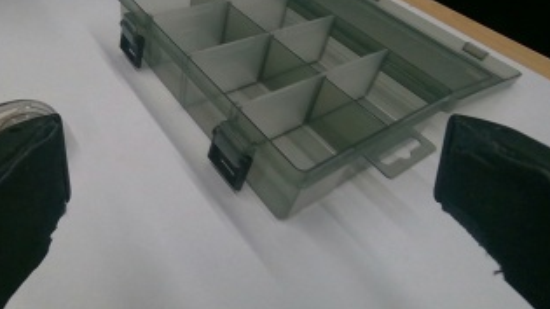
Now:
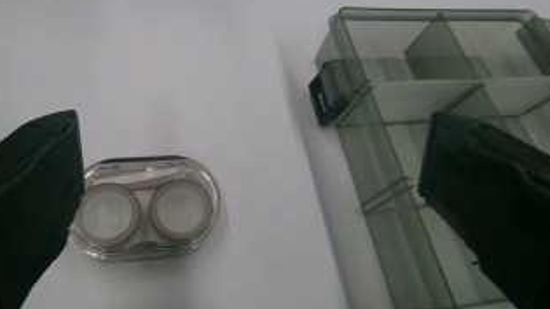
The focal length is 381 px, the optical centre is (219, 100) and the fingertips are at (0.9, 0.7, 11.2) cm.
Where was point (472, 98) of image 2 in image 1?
[233, 17]
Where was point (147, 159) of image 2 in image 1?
out of view
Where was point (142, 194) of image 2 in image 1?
out of view
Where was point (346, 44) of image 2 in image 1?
[133, 6]
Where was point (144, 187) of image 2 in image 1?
out of view
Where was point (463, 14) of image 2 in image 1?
out of view
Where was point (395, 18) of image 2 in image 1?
out of view
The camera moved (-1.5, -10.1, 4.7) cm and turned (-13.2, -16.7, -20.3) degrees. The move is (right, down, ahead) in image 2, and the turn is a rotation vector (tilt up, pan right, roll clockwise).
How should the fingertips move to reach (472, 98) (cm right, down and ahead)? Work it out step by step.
In image 1: (233, 17)
Lens distortion: small
With the camera's turn undone = (233, 17) rotated by (13.2, 16.7, 20.3) degrees = (403, -56)
Shift in y = -56 - 98 = -154 px
Pixels from centre = -56 - 100 = -156 px
Depth = (focal length × move down - pixels from centre × move ahead) / shift = (381 × (-10.1) - (-156) × 4.7) / (-154) = (-3848.1 - (-733.2)) / (-154) = -3114.9 / (-154) = 20.2 cm
Right of the camera = (x - centre x) × depth / focal length = (472 - 219) × 20.2 / 381 = 13.4 cm
Down from the camera = (y - centre y) × depth / focal length = (98 - 100) × 20.2 / 381 = -0.1 cm
Offset = (right, down, depth) - fingertips = (13.4, -0.1, 20.2) - (0.9, 0.7, 11.2) = (12.5, -0.8, 9.0) cm
Between the fingers? no
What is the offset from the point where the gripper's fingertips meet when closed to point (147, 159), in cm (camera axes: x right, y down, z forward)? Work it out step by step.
In image 1: out of view, so can't triangulate
Estimated depth ≈ 16.7 cm
Right of the camera = (x - centre x) × depth / focal length = (147 - 219) × 16.7 / 381 = -3.2 cm
Down from the camera = (y - centre y) × depth / focal length = (159 - 100) × 16.7 / 381 = 2.6 cm
Offset = (right, down, depth) - fingertips = (-3.2, 2.6, 16.7) - (0.9, 0.7, 11.2) = (-4.1, 1.9, 5.5) cm
Between the fingers? no
